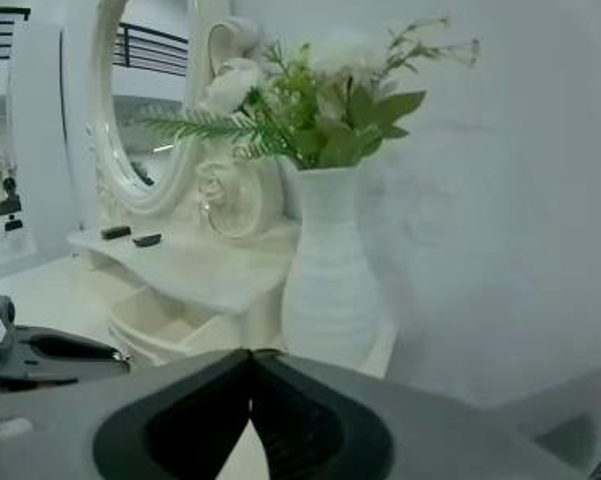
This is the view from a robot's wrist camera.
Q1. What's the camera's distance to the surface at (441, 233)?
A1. 0.256 metres.

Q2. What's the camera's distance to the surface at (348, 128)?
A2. 0.164 metres.

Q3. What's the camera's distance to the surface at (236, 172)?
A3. 0.324 metres.

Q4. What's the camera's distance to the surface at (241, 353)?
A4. 0.099 metres.

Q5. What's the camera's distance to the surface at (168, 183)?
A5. 0.384 metres.

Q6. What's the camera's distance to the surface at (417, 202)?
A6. 0.260 metres.

